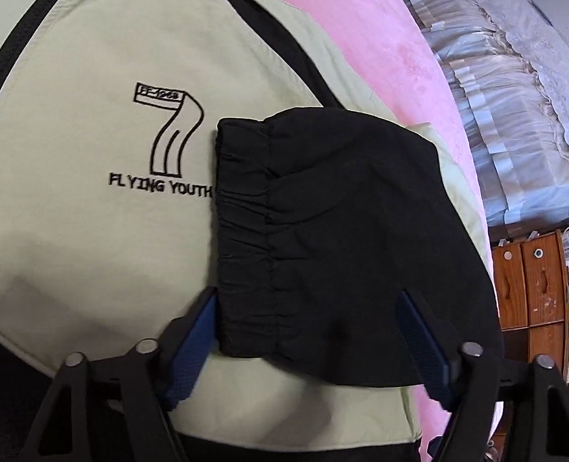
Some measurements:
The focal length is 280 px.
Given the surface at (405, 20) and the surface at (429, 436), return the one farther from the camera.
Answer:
The surface at (405, 20).
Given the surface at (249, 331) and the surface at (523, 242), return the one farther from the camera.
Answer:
The surface at (523, 242).
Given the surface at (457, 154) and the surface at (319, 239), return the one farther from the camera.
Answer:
The surface at (457, 154).
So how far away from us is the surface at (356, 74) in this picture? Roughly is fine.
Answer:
22 cm.
